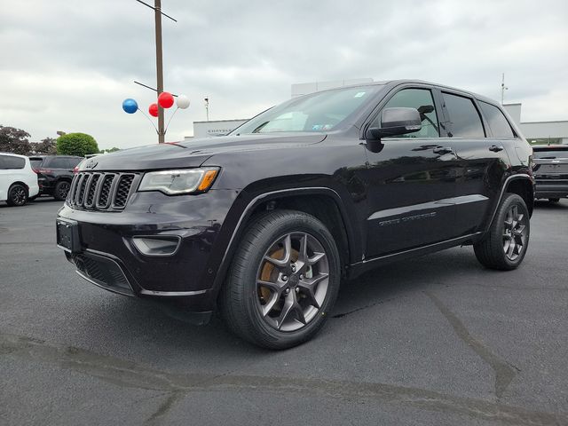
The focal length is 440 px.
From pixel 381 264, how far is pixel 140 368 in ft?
5.75

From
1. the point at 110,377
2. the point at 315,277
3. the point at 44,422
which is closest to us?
the point at 44,422

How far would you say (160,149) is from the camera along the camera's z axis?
258 cm

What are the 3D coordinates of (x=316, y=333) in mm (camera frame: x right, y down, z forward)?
(207, 769, 2801)

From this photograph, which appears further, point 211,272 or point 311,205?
point 311,205

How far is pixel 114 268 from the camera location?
2383 mm

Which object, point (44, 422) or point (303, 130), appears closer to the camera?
point (44, 422)

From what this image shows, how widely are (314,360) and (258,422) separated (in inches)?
25.6

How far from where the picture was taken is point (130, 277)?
2332 millimetres

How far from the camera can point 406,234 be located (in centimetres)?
327

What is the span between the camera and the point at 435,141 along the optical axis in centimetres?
357

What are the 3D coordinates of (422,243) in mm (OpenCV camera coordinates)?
(1090, 242, 3461)

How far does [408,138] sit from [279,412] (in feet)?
7.34

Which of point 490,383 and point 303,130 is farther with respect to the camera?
point 303,130

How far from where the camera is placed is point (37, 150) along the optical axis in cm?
4356

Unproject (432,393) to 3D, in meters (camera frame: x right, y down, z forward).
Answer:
(0.73, 0.89, 2.15)

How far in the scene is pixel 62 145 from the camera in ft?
109

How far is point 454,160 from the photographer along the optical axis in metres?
3.67

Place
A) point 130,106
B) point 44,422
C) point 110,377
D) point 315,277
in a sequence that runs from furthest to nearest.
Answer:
point 130,106, point 315,277, point 110,377, point 44,422

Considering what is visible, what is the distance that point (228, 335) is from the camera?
9.46 ft

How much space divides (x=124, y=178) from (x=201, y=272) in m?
0.71

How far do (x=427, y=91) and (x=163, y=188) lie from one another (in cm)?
256

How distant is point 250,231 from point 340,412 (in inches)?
40.7
